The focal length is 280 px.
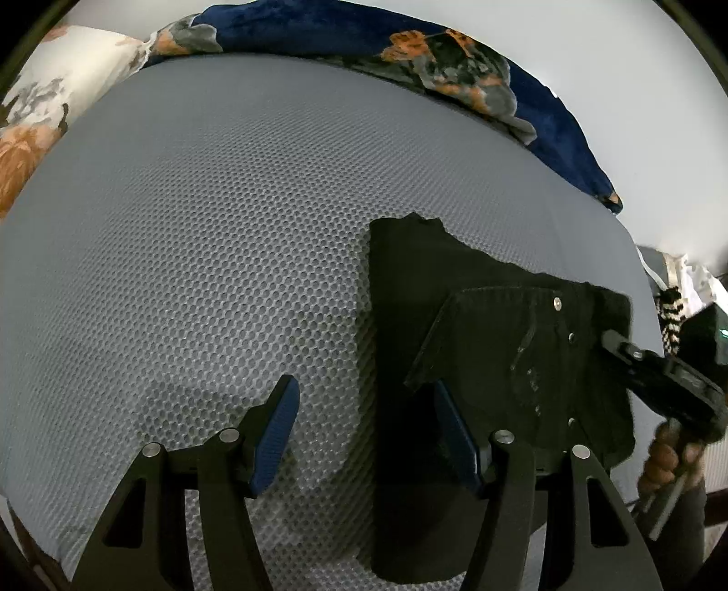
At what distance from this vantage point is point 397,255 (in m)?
0.17

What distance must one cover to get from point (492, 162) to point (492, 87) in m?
0.14

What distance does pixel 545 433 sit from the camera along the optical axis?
0.477 feet

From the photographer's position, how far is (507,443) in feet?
0.22

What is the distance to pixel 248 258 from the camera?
16.4cm

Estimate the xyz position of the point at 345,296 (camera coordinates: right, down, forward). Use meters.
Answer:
(-0.011, -0.007, 0.174)

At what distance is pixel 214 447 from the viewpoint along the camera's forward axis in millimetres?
67

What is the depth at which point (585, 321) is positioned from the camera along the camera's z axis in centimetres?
17.8

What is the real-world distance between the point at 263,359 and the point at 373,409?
0.07 m

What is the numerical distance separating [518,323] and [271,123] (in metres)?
0.27

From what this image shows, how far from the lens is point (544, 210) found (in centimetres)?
30.3

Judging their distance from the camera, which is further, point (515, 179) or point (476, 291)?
point (515, 179)

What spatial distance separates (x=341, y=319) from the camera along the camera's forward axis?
167 mm

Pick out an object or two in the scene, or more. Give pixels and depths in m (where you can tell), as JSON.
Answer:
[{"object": "dark blue floral blanket", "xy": [456, 59]}, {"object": "buttoned waistband", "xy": [556, 301], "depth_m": 0.168}, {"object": "white floral pillow", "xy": [45, 91]}, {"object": "grey mesh mattress", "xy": [204, 228]}]

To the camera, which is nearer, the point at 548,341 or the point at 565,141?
the point at 548,341

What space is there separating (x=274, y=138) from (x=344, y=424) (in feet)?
0.76

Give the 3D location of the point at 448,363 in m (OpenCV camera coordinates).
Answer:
(0.045, 0.030, 0.141)

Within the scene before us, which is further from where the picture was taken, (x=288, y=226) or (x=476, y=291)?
(x=288, y=226)
